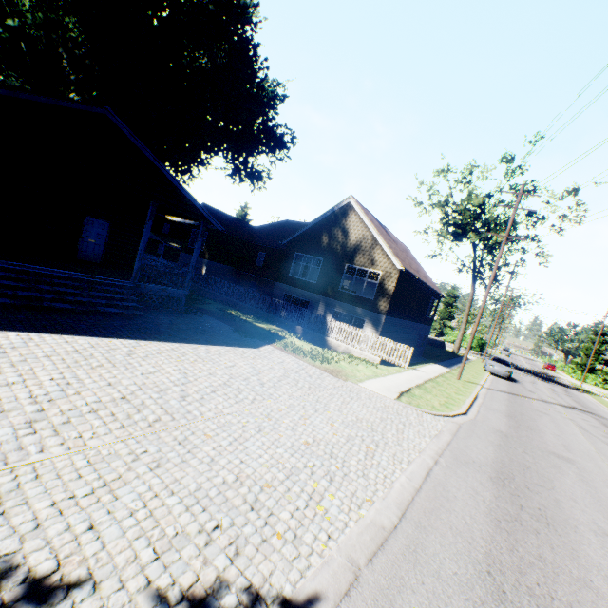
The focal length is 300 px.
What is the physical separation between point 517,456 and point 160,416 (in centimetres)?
962

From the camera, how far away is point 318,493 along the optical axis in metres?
4.61

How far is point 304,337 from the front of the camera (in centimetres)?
2120

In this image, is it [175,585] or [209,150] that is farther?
[209,150]

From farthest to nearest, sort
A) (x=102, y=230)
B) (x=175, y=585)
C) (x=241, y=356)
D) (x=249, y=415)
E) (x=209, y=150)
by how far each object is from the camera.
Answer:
(x=209, y=150) → (x=102, y=230) → (x=241, y=356) → (x=249, y=415) → (x=175, y=585)

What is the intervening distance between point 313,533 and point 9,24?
25206 mm

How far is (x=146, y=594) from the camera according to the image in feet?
8.76

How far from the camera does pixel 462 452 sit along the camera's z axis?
25.6 ft

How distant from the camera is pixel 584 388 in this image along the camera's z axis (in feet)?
141

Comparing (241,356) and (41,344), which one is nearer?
(41,344)

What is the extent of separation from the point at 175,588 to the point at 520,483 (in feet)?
25.3

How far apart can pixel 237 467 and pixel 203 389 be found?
9.34 ft

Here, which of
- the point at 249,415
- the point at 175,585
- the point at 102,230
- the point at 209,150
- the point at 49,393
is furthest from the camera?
the point at 209,150

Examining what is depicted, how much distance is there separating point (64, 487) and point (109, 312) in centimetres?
911

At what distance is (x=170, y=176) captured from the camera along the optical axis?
12133 millimetres

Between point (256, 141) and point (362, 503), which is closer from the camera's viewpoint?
point (362, 503)

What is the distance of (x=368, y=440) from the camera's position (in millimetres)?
6859

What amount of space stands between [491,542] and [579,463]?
7.99 meters

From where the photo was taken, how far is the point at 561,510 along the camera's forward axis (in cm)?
638

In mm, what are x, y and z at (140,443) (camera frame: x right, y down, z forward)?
(-2499, 2123, 4637)

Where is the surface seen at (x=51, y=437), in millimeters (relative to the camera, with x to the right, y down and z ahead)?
(-3513, 1859, 4234)

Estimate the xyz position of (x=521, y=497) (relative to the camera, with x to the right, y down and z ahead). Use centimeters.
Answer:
(458, 408, 641)

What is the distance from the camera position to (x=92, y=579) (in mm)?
2645
